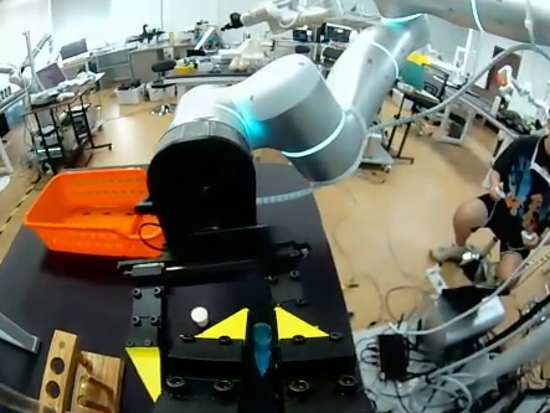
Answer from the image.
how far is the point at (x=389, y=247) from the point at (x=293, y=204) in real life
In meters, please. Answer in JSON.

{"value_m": 1.22}

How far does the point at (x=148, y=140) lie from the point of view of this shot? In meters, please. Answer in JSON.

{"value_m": 2.24}

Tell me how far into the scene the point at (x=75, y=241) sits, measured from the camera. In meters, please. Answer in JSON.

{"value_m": 0.35}

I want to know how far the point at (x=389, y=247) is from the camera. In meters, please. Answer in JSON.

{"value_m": 1.53}

